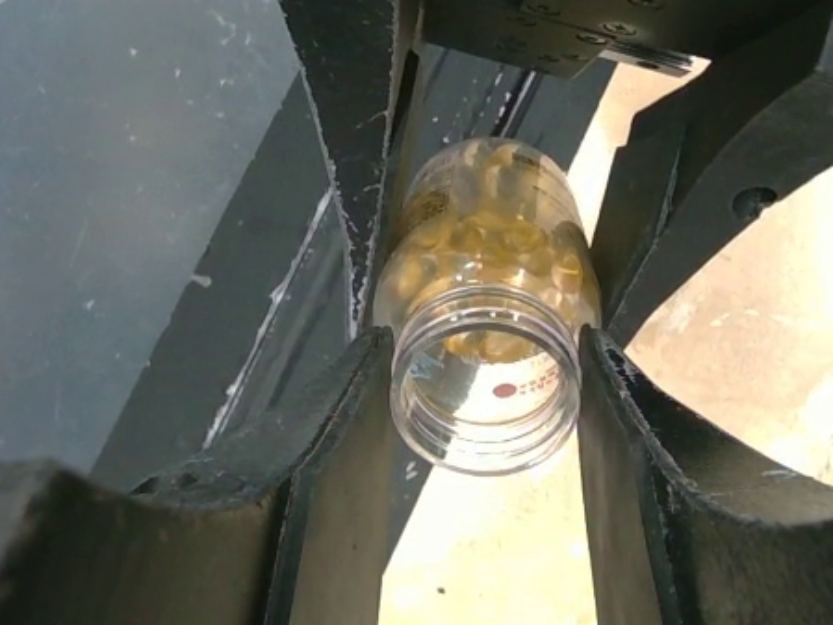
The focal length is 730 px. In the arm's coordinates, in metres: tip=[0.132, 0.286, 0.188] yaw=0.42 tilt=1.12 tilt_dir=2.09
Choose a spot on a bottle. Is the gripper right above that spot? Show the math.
Bottle: pixel (486, 297)
Going straight down, the gripper lands at: (570, 390)
Error right in the picture ≈ 0.001 m
Error up in the picture ≈ 0.009 m
Picture right, in the arm's axes = (cos(yaw), sin(yaw)) = (cos(0.42), sin(0.42)) = (0.913, 0.408)
Picture up, in the arm's axes = (-sin(yaw), cos(yaw)) = (-0.408, 0.913)
Move = error right × picture right + error up × picture up = 0.001 × (0.913, 0.408) + 0.009 × (-0.408, 0.913) = (-0.003, 0.009) m
Goal = tip + move = (0.132, 0.286) + (-0.003, 0.009) = (0.129, 0.295) m
Length of the move = √((-0.003)² + 0.009²) = 0.009 m
Lined up (within 0.02 m)? 0.009 < 0.02, so yes
